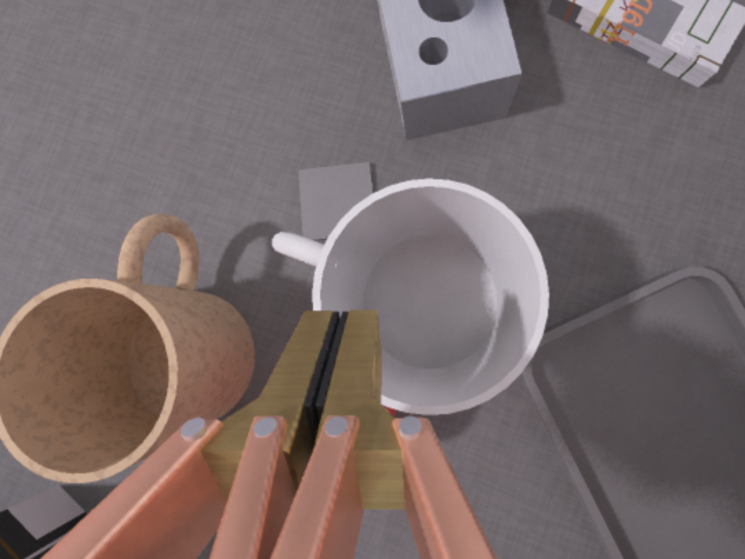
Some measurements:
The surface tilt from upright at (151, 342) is 90 degrees.
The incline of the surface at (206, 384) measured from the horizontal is 89 degrees.
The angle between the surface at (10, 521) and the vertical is 0 degrees.
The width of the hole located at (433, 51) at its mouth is 0.016m.
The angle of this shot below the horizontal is 80 degrees.
